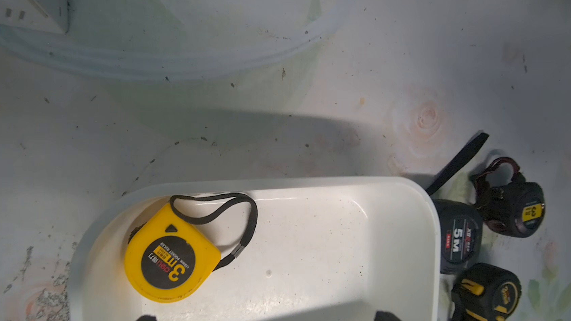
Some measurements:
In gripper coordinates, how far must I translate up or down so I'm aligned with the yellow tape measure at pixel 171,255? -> down: 0.8 inches
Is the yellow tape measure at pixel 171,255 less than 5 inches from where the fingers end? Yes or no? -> yes
